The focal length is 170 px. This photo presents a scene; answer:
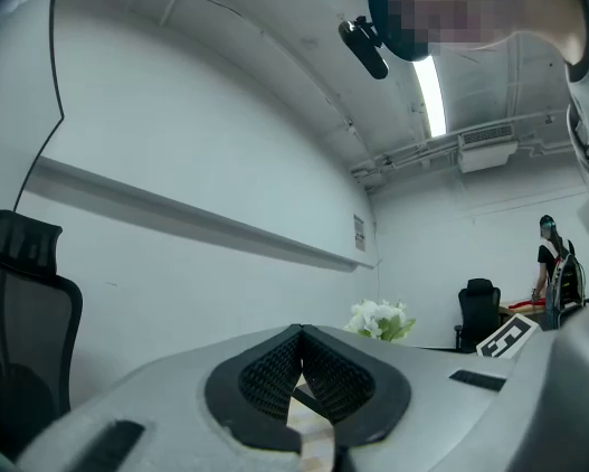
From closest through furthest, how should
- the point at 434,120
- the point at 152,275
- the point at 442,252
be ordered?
the point at 152,275 → the point at 434,120 → the point at 442,252

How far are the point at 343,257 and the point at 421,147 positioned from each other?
2144 mm

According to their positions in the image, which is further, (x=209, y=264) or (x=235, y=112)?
(x=235, y=112)

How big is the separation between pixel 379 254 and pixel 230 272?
259.6 cm

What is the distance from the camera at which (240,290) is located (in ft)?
3.737

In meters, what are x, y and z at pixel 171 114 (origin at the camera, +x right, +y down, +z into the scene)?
(-0.784, -0.778, 0.811)

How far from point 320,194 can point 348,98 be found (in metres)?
1.304

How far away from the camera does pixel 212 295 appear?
0.994 m

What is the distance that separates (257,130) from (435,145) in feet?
8.664

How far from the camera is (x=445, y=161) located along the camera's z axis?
7.258 feet

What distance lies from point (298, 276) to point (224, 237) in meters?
0.795

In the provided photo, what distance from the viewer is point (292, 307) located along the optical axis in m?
1.449

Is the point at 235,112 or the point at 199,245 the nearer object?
the point at 199,245

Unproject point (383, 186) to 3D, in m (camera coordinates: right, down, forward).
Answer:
(1.727, -0.980, 2.981)

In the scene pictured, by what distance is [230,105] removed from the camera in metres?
1.157

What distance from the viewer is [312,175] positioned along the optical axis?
5.932 ft

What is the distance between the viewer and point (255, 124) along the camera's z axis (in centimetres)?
131.7

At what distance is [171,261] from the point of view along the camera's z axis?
86.1cm

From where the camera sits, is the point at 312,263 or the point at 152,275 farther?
the point at 312,263

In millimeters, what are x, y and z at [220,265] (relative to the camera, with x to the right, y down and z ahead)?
(-496, 197, 1074)

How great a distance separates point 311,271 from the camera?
1.719 meters

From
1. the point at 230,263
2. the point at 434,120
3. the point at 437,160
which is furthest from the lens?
the point at 437,160

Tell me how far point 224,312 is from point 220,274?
25.7 cm
